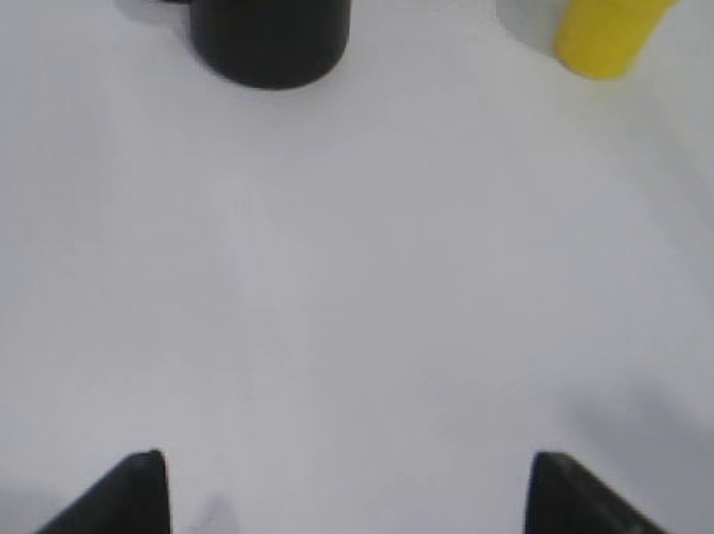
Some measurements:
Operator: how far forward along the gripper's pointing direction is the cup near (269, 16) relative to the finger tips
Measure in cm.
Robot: about 31cm
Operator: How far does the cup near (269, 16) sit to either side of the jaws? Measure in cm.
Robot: 3cm to the left
